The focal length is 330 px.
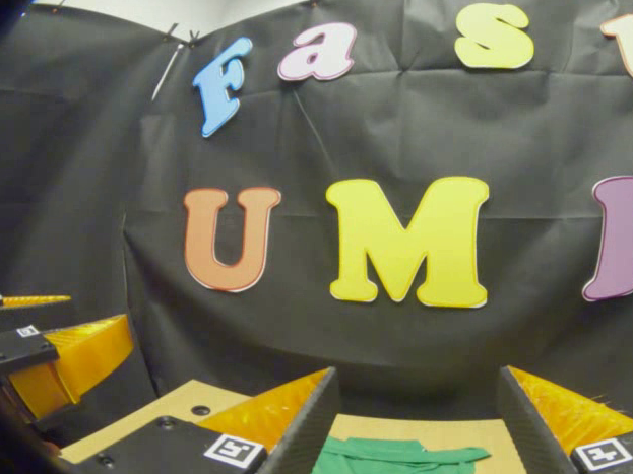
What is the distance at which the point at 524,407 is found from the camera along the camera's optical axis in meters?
0.09

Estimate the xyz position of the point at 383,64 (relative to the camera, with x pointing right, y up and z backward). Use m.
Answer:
(0.134, 0.491, -0.702)

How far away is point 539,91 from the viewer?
0.55 meters

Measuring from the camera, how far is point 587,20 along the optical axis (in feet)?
1.52

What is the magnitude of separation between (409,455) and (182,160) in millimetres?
1066

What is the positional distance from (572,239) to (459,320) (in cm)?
31.8

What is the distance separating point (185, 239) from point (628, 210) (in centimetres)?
114.9

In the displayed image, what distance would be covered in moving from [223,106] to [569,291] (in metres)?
1.08

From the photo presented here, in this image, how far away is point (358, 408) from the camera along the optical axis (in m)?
0.74

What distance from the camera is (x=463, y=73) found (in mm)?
627

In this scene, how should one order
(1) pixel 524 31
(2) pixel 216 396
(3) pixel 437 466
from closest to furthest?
1. (3) pixel 437 466
2. (1) pixel 524 31
3. (2) pixel 216 396

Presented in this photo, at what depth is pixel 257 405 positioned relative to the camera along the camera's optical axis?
114 millimetres

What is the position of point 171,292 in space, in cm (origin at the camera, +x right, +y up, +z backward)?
(-47.9, -19.3, -95.6)

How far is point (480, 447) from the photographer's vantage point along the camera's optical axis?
0.51 meters

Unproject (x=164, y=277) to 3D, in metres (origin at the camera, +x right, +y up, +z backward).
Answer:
(-0.506, -0.142, -0.965)

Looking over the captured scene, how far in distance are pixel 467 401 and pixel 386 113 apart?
813 mm

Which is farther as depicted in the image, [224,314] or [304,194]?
[224,314]

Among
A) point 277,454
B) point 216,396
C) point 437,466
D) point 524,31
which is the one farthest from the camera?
point 216,396

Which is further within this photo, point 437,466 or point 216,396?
point 216,396

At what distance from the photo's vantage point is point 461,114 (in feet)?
2.07

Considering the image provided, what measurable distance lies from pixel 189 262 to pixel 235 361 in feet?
1.13

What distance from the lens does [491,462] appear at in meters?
0.44
